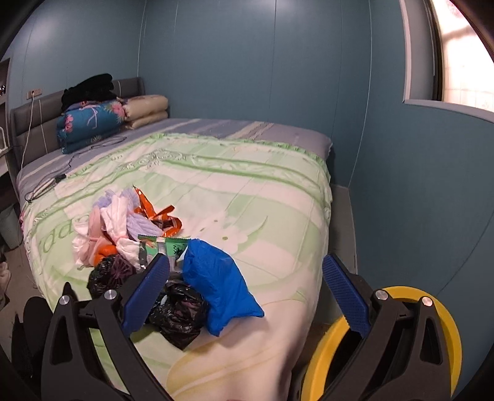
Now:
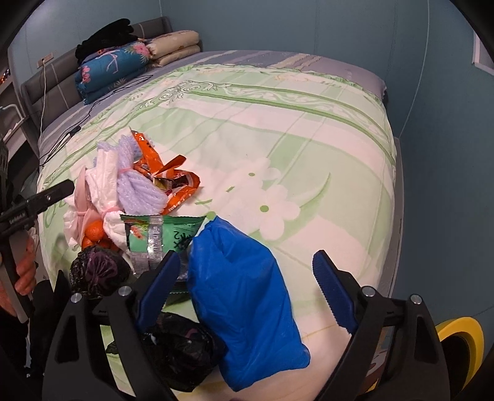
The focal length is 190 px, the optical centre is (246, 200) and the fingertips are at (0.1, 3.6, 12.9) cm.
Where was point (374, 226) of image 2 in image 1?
[302, 245]
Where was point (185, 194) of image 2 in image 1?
[172, 232]
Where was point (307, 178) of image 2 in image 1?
[252, 220]
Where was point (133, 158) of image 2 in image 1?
[133, 206]
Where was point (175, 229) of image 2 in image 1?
[173, 245]
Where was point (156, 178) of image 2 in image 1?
[152, 221]
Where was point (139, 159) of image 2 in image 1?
[138, 207]
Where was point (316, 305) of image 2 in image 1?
[264, 287]
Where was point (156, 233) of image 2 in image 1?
[162, 246]
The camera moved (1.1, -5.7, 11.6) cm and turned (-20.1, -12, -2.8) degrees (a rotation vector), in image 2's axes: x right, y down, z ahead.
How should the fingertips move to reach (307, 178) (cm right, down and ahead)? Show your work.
Match in image 1: (252, 220)
Lens distortion: small
Corrected for the turn = (252, 220) rotated by (20.1, 12, 2.8) degrees = (294, 153)
Parallax in y = 153 - 178 = -25 px
Pixels from centre = 153 - 200 = -47 px
Depth = (focal length * move down - pixels from centre * move ahead) / parallax = (190 * (-5.7) - (-47) * 11.6) / (-25) = (-1083 - (-545.2)) / (-25) = -537.8 / (-25) = 21.5 cm
Right of the camera: about 7.1 cm
Down from the camera: about -2.5 cm
From the fingertips = (right, down, depth) - fingertips = (7.1, -2.5, 21.5) - (0.1, 3.6, 12.9) = (7.0, -6.1, 8.6) cm
Between the fingers? no
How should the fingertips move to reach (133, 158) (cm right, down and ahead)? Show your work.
Match in image 1: (133, 206)
Lens distortion: large, but it mostly cancels out here
Corrected for the turn = (133, 206) rotated by (20.1, 12, 2.8) degrees = (179, 135)
Parallax in x = 179 - 133 = 46 px
Pixels from centre = 179 - 246 = -67 px
Depth = (focal length * move right - pixels from centre * move ahead) / parallax = (190 * 1.1 - (-67) * 11.6) / 46 = (209 - (-777.2)) / 46 = 986.2 / 46 = 21.4 cm
Right of the camera: about -14.9 cm
Down from the camera: about -5.6 cm
From the fingertips = (right, down, depth) - fingertips = (-14.9, -5.6, 21.4) - (0.1, 3.6, 12.9) = (-15.0, -9.2, 8.5) cm
Between the fingers? no
